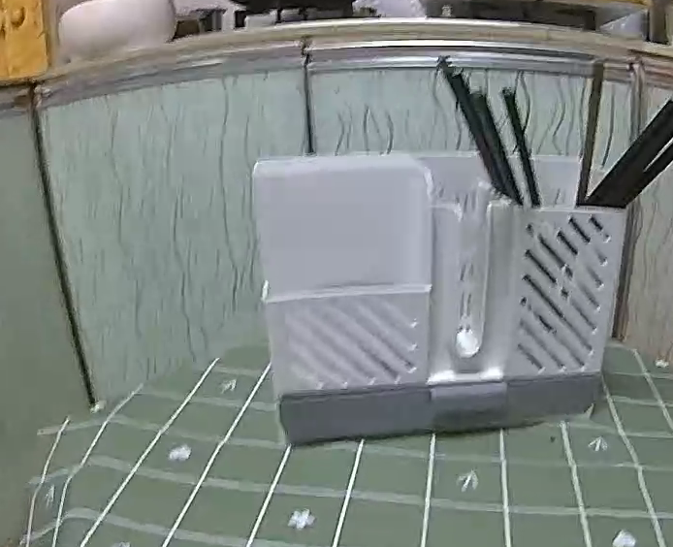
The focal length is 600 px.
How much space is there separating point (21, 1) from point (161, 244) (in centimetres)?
64.3

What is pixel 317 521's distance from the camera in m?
0.322

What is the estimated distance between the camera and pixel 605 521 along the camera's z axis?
310mm

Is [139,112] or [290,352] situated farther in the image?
[139,112]

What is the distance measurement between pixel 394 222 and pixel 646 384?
0.928 feet

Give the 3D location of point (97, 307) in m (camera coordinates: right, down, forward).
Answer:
(-0.413, 0.045, 0.982)

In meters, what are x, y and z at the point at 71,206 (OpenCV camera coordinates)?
(-0.433, -0.131, 0.926)

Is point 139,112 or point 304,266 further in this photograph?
point 139,112

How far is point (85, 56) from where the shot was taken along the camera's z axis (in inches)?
33.47

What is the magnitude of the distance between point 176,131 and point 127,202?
0.144 m

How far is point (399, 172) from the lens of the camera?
0.366 metres

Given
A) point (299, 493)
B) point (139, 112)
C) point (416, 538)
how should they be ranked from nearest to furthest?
point (416, 538)
point (299, 493)
point (139, 112)

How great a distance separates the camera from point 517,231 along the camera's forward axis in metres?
0.362

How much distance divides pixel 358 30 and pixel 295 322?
0.553 meters

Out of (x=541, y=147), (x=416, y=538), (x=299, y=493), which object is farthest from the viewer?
(x=541, y=147)

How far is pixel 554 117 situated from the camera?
0.761 meters

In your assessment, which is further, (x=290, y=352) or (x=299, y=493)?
(x=290, y=352)

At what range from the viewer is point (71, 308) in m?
0.994

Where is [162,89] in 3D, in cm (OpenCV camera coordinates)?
(-25.1, -28.6, 84.3)

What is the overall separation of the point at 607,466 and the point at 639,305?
0.515 metres

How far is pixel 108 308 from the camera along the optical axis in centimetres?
97.7

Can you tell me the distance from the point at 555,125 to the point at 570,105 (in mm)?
37

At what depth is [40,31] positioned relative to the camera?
103.1 cm
